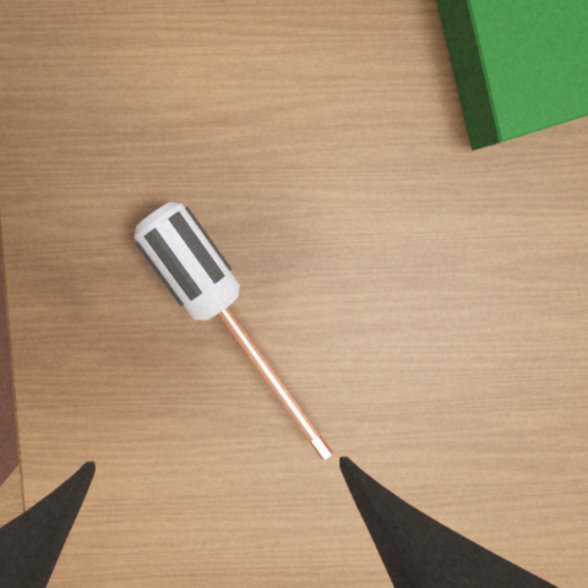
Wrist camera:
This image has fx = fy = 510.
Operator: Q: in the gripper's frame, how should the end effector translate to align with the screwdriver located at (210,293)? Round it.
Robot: 0 centimetres to the left and 4 centimetres up to line up with the screwdriver located at (210,293).
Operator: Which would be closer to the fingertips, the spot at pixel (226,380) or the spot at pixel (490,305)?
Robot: The spot at pixel (226,380) is the closer one.
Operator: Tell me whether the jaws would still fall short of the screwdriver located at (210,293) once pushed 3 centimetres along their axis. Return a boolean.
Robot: true
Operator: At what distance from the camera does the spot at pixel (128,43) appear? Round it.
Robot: The camera is 20 centimetres from the spot at pixel (128,43).
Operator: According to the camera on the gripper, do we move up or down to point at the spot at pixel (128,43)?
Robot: Needs to go up.
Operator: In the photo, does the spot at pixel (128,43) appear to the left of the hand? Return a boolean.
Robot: true
